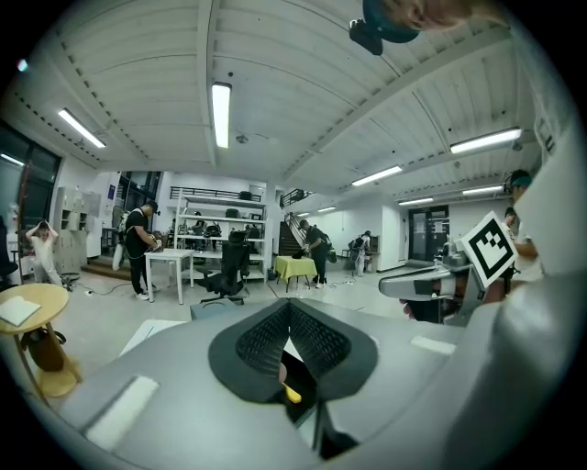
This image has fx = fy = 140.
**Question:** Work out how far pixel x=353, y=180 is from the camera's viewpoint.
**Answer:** ~145.6 in

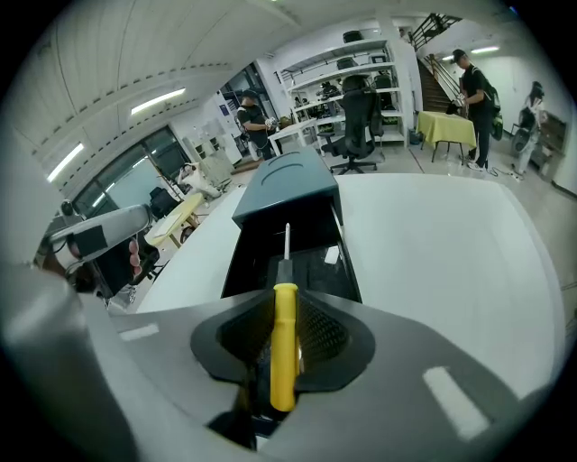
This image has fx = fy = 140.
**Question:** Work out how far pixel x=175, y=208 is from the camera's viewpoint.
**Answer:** ~42.4 in

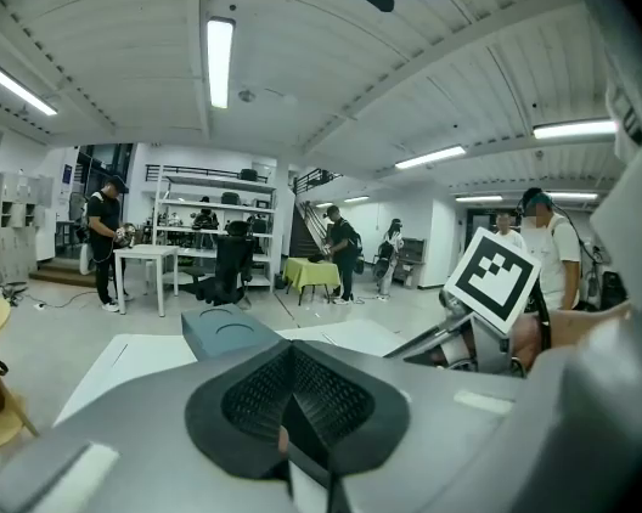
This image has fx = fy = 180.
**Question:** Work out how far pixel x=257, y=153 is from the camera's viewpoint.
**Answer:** ~122.7 in

